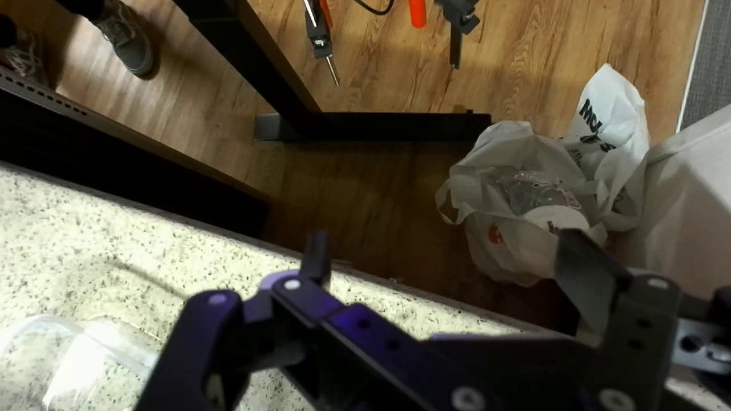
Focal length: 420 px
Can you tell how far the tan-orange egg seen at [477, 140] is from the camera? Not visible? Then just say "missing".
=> missing
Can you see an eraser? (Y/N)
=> N
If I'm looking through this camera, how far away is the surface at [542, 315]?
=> It's 110.5 cm away.
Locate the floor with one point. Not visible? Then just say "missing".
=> [393, 92]
